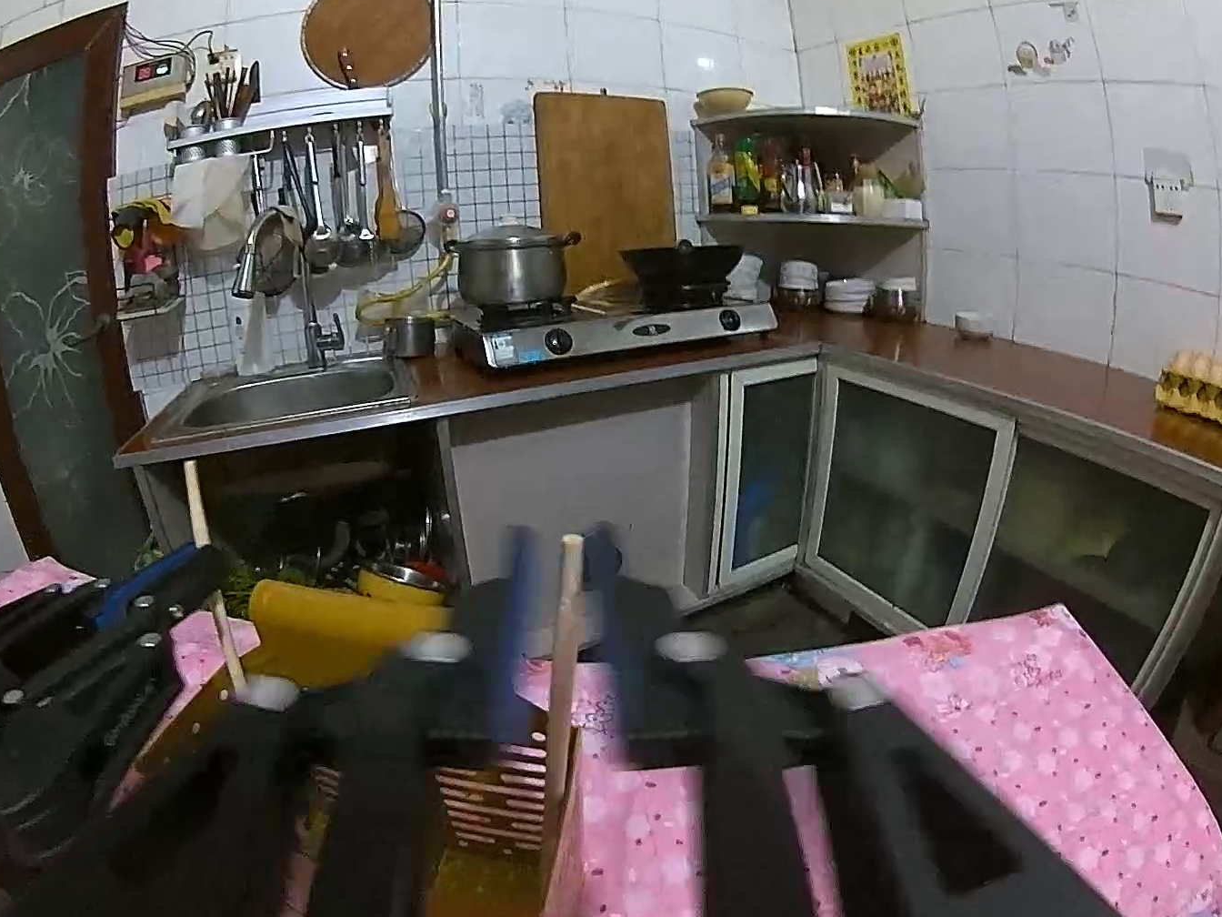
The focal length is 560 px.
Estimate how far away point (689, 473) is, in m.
1.29
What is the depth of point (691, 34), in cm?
156.3
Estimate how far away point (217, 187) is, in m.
1.08
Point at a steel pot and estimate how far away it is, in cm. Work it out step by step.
Pixel: (513, 262)
Endpoints: (458, 272), (563, 255)
Span in pixels = √((563 − 458)² + (272 − 255)²) = 106 px
Actual span ≈ 23.4 cm
Depth = focal length × actual span ÷ span in pixels = 560 × 23.4 ÷ 106 = 123.6 cm
